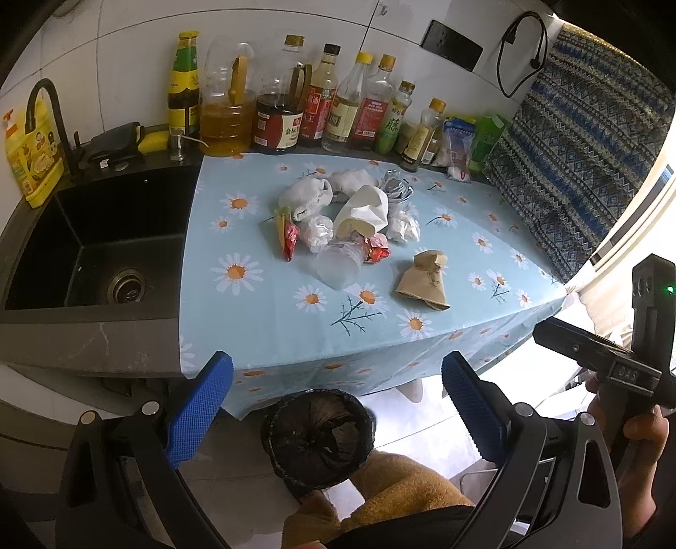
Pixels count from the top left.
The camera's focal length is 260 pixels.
Give me the difference in range between the surface at (417, 197) and the surface at (155, 353), the first being farther. Use a full sentence.
Measured from the camera, the surface at (417, 197) sits behind the surface at (155, 353) by 297 millimeters.
What's the z-distance of the surface at (462, 150) from the camera? Use a full sentence.
Seen from the camera, the surface at (462, 150) lies at a depth of 613 millimeters.
Guess how far the surface at (341, 195) is from the lens. Use a full sentence.
The distance between the lens and the surface at (341, 195) is 420 millimeters.
The surface at (446, 249) — depth? Use a full sentence.
The distance between the camera and the surface at (446, 249) comes out to 451 millimeters.
Estimate the real-world distance between the surface at (259, 345) and the surface at (446, 249). Use a full sentence.
The surface at (259, 345) and the surface at (446, 249) sit about 361 millimeters from each other.
Not the pixel distance, the real one: how far is the surface at (462, 150) from the surface at (417, 197)? Use a full sentence.
The direct distance between the surface at (462, 150) and the surface at (417, 197) works out to 273 millimeters.
